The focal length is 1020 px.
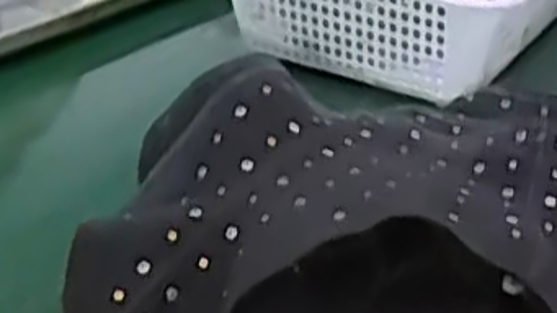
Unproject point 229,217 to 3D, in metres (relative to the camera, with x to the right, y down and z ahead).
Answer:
(-0.027, 0.035, 0.591)

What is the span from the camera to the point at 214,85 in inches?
25.77

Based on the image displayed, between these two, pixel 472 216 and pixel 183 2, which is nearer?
pixel 472 216

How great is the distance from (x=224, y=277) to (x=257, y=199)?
50mm

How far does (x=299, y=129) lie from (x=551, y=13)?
18.40 inches

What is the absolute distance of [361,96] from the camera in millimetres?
892

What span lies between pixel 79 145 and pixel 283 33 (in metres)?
0.227

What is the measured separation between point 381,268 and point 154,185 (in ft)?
0.550

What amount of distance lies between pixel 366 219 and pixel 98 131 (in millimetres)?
498

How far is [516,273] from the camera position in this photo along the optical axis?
1.759ft

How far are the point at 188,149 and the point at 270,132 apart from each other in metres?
0.054

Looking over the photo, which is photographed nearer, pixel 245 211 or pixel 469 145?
pixel 245 211

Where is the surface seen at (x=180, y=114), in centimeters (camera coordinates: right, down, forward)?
(-6.1, -2.6, 66.0)

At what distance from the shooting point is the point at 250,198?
1.932 feet

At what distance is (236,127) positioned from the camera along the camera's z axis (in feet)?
2.089

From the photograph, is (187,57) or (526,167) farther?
(187,57)

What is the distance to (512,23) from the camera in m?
0.837

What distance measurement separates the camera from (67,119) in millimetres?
967

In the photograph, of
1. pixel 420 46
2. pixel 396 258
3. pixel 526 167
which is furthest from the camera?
pixel 420 46

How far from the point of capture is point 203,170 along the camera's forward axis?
0.634 meters

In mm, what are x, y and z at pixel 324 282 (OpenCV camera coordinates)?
(25, 69, 564)

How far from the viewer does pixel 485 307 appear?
571 mm

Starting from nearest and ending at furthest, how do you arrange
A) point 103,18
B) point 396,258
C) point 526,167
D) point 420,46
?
1. point 396,258
2. point 526,167
3. point 420,46
4. point 103,18
